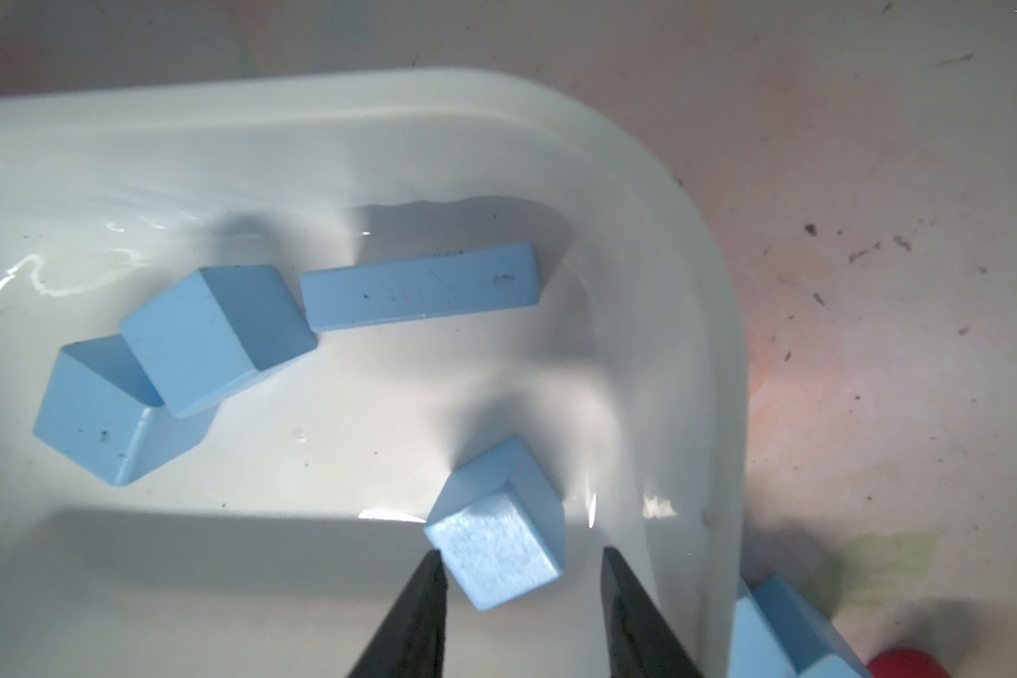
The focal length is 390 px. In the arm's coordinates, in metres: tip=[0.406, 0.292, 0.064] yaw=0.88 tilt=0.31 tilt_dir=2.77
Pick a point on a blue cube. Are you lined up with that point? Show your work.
Blue cube: at (495, 535)
Going straight down, the gripper lands at: (521, 526)
Error right in the picture: about -0.007 m
Error up in the picture: about -0.004 m
Picture right, in the arm's axes = (cos(yaw), sin(yaw)) = (cos(0.88), sin(0.88)) = (0.637, 0.771)
Picture up, in the arm's axes = (-sin(yaw), cos(yaw)) = (-0.771, 0.637)
Move = error right * picture right + error up * picture up = -0.007 * (0.637, 0.771) + (-0.004) * (-0.771, 0.637) = (-0.001, -0.008) m
Target = tip + move = (0.406, 0.292) + (-0.001, -0.008) = (0.405, 0.284) m
Length of the move = sqrt((-0.001)^2 + (-0.008)^2) = 0.008 m
Lined up (within 0.02 m)? 0.008 < 0.02, so yes
